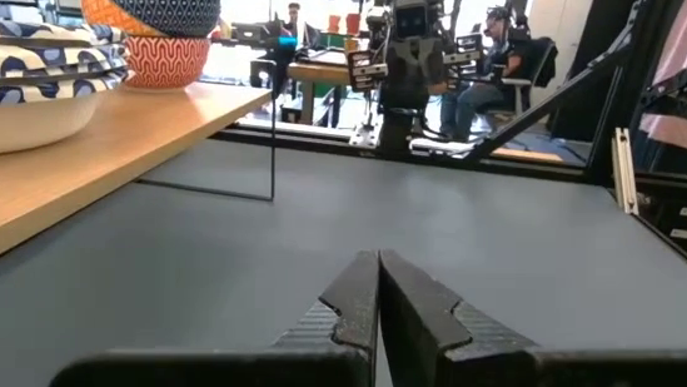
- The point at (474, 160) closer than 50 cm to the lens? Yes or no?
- No
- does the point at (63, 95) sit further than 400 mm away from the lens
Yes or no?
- No
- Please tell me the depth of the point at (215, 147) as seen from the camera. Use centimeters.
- 75.2 cm
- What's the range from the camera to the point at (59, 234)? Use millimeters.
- 435 mm
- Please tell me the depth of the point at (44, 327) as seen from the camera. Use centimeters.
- 31.2 cm
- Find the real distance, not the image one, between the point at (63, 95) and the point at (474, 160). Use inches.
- 26.2 in
